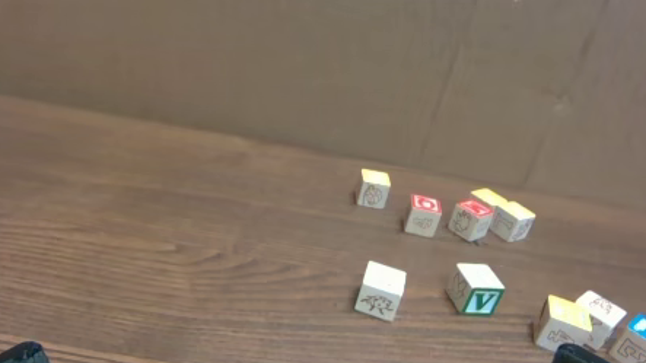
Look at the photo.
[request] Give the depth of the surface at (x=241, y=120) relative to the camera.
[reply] Approximately 61.0 centimeters
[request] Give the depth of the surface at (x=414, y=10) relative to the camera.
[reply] Approximately 54.9 centimeters
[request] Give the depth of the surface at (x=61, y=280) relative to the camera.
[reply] Approximately 32.4 centimeters
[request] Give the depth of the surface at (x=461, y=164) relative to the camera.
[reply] Approximately 63.7 centimeters
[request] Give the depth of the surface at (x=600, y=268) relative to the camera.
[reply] Approximately 49.7 centimeters
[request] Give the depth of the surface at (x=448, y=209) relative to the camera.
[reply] Approximately 54.7 centimeters
